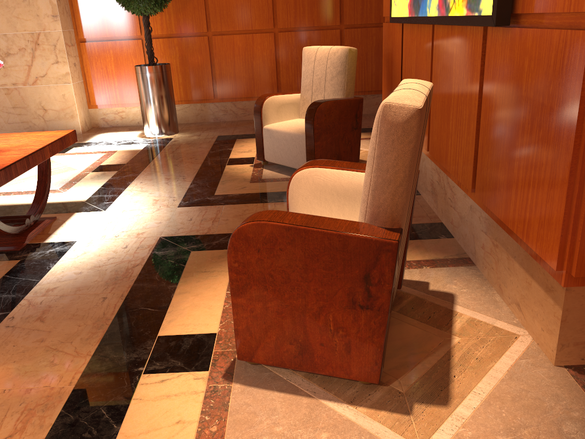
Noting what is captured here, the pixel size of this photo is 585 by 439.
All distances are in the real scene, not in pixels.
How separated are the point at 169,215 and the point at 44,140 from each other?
928 mm

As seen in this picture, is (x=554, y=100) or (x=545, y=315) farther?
(x=545, y=315)

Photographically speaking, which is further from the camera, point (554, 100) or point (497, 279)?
point (497, 279)

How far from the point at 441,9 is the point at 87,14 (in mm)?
4880

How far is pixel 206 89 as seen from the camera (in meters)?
6.32

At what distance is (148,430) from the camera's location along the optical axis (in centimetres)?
159

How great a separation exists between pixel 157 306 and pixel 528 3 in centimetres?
192

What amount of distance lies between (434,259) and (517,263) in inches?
23.4

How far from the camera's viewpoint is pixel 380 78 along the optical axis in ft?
20.7

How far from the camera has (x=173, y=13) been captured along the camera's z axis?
6021mm

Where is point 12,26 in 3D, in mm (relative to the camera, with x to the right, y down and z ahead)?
(-3177, -1963, 5740)

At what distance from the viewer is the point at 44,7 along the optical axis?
5678 mm

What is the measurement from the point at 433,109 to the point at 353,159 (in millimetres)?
1248

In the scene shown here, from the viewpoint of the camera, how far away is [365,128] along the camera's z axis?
566 centimetres

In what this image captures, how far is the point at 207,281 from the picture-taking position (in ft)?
8.16

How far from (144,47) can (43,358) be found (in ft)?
16.2

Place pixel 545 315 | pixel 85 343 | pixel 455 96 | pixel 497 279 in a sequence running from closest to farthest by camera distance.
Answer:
pixel 545 315
pixel 85 343
pixel 497 279
pixel 455 96

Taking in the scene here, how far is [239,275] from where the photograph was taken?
67.0 inches

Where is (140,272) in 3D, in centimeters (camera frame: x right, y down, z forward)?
(-79, 38, 261)

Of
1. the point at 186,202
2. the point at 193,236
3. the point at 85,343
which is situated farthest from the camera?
the point at 186,202

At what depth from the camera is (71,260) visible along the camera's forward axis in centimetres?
279

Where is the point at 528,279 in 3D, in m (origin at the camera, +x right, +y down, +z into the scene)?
(0.91, 0.31, 1.95)

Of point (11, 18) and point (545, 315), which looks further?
point (11, 18)
